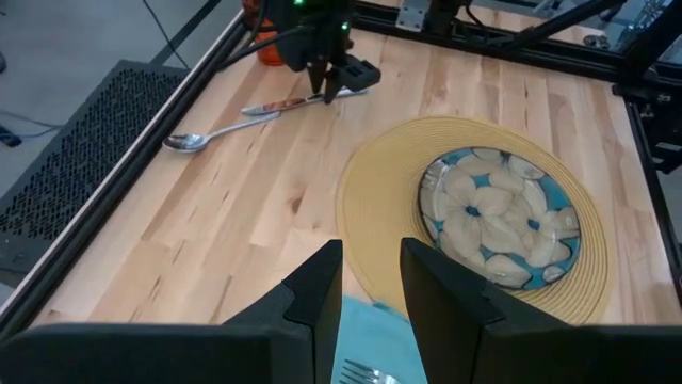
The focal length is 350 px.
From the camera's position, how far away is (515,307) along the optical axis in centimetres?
6.3

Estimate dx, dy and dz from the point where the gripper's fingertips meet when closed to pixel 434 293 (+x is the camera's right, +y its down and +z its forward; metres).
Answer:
(0.011, 0.004, -0.030)

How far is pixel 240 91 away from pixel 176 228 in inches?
10.40

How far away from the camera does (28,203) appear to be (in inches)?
27.06

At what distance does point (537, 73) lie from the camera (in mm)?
660

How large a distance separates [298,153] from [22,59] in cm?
213.9

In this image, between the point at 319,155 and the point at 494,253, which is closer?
the point at 494,253

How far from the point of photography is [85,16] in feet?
6.605

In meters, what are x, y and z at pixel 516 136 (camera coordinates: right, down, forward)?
(0.282, -0.098, 0.561)

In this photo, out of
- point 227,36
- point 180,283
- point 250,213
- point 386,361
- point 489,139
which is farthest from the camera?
point 227,36

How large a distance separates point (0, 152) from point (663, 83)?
221.4 cm

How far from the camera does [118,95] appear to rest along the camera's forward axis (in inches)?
33.98

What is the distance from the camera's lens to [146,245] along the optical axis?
426 mm

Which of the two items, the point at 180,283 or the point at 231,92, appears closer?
the point at 180,283

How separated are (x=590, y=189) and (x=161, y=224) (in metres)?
0.611

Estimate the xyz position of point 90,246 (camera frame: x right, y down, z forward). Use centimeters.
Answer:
(-31.3, 6.3, 42.1)

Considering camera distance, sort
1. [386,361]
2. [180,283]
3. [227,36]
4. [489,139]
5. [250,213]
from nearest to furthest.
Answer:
[386,361], [180,283], [250,213], [489,139], [227,36]

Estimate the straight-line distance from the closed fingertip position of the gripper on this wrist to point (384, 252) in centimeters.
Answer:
33.4

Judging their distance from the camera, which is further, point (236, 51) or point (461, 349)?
point (236, 51)

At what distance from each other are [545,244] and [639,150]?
28.9cm

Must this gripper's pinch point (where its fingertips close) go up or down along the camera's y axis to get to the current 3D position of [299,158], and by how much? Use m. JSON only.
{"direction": "up", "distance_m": 0.075}

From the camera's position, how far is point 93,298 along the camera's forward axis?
389 millimetres

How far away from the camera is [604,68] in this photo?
0.650 meters

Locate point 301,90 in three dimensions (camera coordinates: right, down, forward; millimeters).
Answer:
(-74, -182, 593)

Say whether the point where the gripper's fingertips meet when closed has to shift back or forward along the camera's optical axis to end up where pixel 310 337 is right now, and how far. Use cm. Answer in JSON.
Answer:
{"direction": "back", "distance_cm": 5.7}

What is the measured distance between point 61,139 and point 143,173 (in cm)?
47.7

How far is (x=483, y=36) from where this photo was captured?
0.684 m
